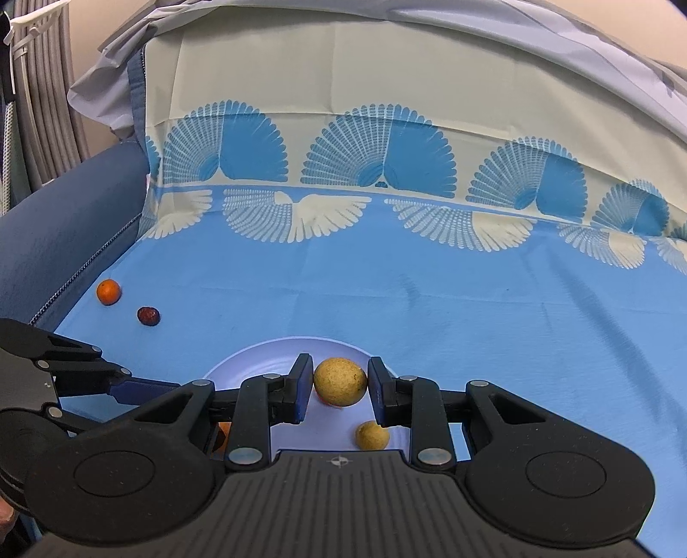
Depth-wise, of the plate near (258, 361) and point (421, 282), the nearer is the plate near (258, 361).
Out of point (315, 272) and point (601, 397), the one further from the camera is point (315, 272).
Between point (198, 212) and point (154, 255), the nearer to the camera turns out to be point (154, 255).
